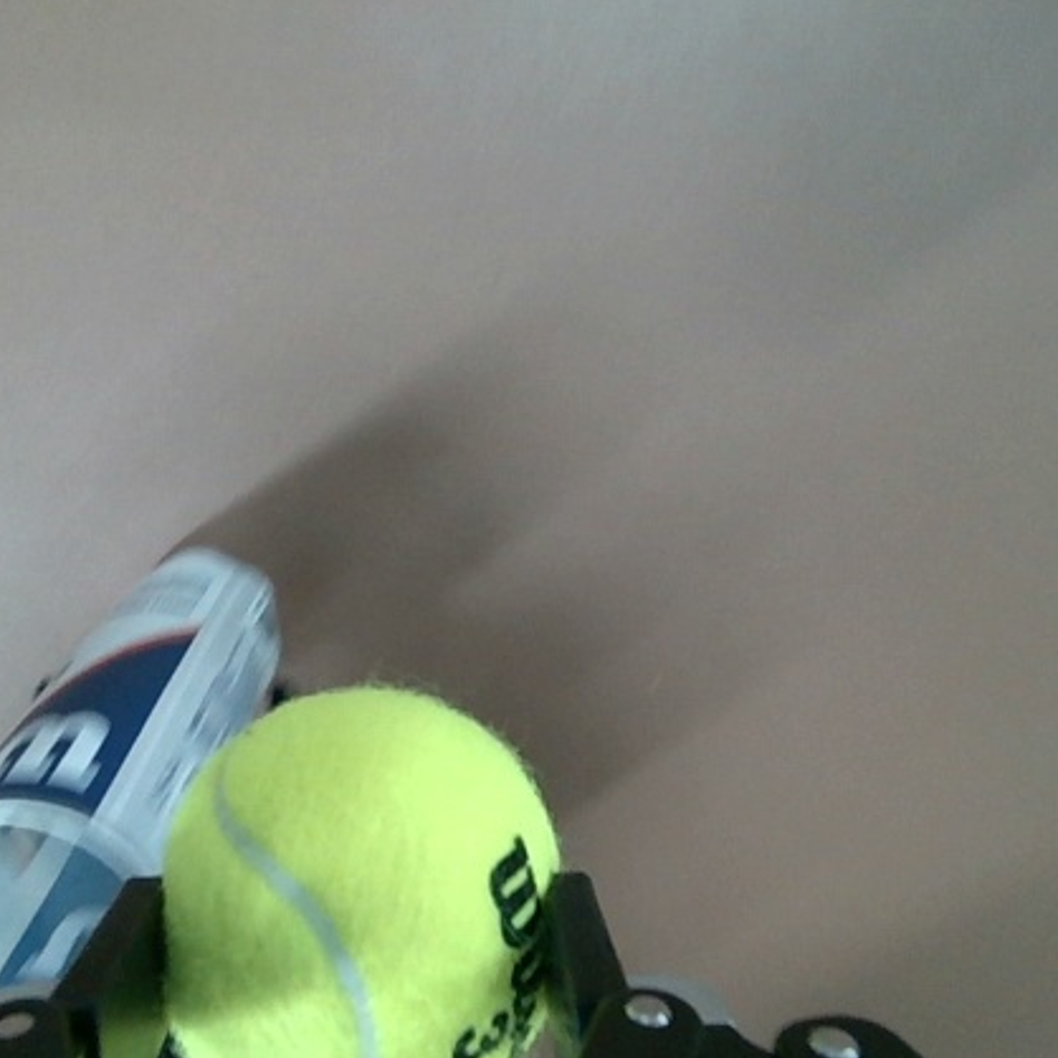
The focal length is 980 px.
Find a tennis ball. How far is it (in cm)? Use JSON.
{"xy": [360, 859], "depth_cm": 12.8}
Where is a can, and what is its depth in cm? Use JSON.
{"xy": [6, 884], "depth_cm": 26.6}
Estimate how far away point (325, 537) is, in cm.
43.6
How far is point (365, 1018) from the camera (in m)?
0.125
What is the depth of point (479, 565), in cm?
44.0
